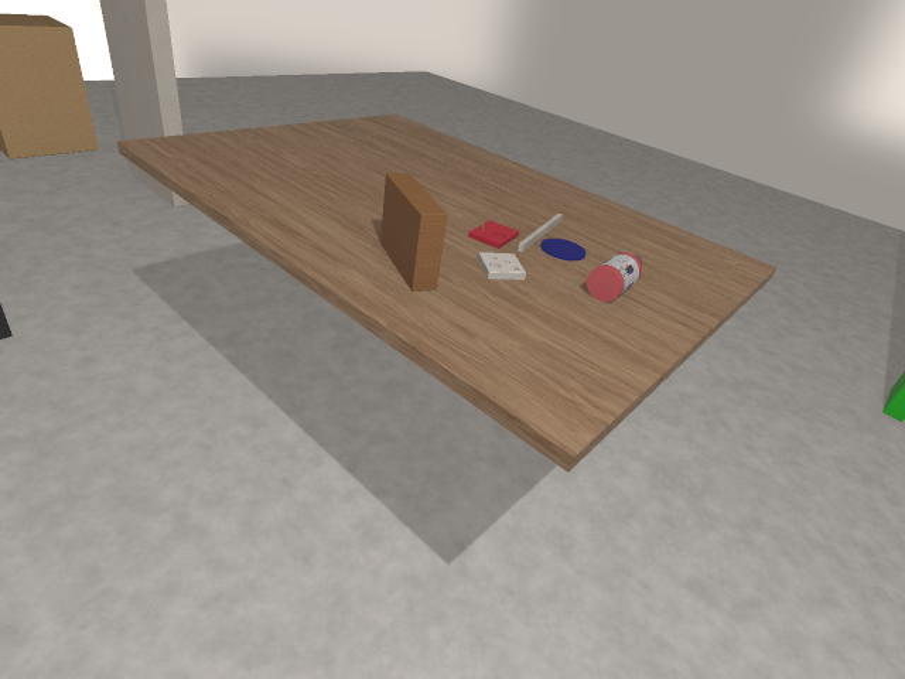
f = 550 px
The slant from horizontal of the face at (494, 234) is 1°.
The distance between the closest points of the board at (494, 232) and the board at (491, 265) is 4.5 centimetres.
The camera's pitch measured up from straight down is 55°.
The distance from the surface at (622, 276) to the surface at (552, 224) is 29.8 centimetres.
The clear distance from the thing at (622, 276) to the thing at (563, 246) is 7.2 centimetres.
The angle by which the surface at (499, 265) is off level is 2°.
